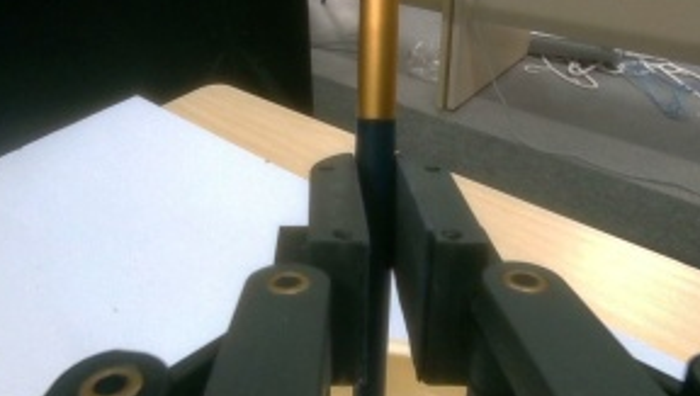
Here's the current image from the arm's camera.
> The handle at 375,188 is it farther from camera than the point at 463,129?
Nope
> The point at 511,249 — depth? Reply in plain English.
From where the picture was taken, the point at 511,249 is about 36.5 cm away.
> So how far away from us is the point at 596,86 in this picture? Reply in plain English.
The estimated depth of the point at 596,86 from the camera is 194.0 cm.
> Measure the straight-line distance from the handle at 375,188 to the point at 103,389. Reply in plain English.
The straight-line distance between the handle at 375,188 and the point at 103,389 is 5.5 cm.
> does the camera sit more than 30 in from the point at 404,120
Yep
